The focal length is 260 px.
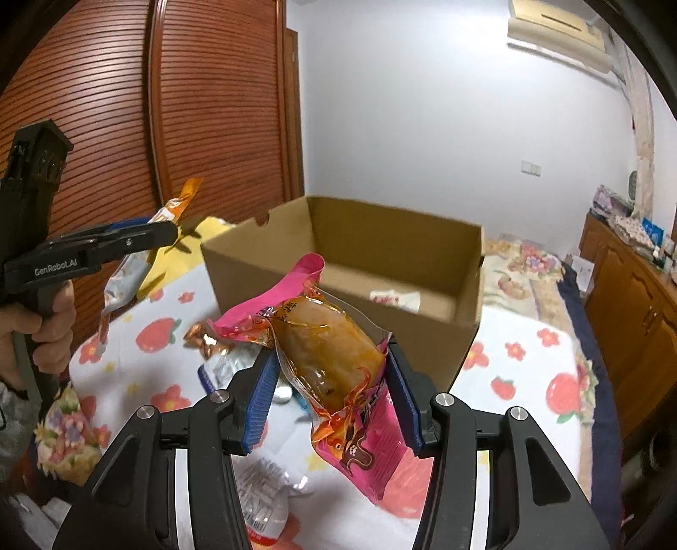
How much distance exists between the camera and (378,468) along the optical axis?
0.318 feet

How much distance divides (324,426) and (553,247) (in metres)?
2.33

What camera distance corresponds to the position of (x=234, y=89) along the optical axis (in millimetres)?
806

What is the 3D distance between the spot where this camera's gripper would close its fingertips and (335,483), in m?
0.14

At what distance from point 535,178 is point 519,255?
95.2 centimetres

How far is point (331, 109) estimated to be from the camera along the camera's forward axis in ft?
6.14

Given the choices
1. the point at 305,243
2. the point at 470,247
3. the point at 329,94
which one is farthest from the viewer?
the point at 329,94

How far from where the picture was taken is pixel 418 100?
153.3 cm

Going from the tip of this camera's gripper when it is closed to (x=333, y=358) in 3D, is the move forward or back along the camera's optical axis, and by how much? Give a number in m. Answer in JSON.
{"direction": "back", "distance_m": 0.029}

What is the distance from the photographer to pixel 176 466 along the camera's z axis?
0.16 meters

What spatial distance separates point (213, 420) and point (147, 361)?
1.005 ft

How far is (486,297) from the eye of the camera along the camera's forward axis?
0.81 m

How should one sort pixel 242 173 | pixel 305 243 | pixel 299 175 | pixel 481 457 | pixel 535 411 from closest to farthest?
pixel 481 457 < pixel 535 411 < pixel 305 243 < pixel 242 173 < pixel 299 175

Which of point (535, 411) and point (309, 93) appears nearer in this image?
point (535, 411)

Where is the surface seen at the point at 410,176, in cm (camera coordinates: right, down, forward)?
(62.5, -83.1, 189.5)

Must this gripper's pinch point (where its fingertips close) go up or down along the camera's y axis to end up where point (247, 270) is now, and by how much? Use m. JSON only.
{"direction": "up", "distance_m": 0.046}

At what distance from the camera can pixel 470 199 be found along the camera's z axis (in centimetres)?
175.5

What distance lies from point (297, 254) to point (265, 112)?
960 mm

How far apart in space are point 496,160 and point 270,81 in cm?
160.9

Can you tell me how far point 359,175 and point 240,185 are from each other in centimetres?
134.1

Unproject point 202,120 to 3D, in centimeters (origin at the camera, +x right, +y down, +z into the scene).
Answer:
(-47.6, -59.0, 74.3)

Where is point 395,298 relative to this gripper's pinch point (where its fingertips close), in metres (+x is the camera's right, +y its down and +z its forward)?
(0.093, -0.010, 0.247)

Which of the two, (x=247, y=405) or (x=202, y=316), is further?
(x=202, y=316)

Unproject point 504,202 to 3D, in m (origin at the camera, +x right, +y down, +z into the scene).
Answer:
(1.330, -0.599, 1.614)

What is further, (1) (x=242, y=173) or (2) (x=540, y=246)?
(2) (x=540, y=246)

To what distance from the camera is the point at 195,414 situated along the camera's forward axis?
0.06 m

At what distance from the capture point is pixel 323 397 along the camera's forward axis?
0.10m
